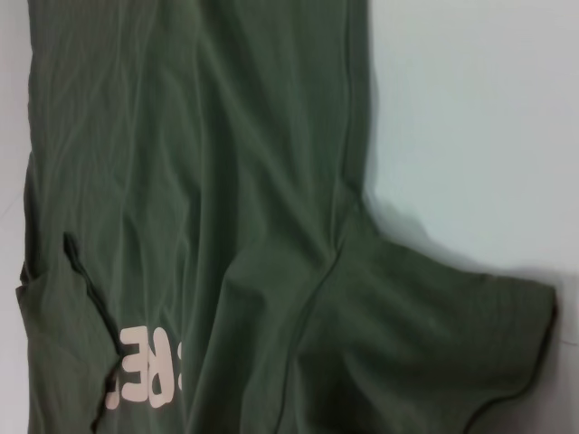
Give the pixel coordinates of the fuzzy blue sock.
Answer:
not visible
i need the depth for the spot at pixel column 475, row 324
Measure in cm. Number only.
Answer:
20.8
Is it the spot at pixel column 562, row 308 or the shirt @ column 208, row 181 that's farther from the camera?
Answer:
shirt @ column 208, row 181
How far is the spot at pixel column 142, row 241 from me, looking through this camera? Measure in cm. Number only.
Answer:
41.3
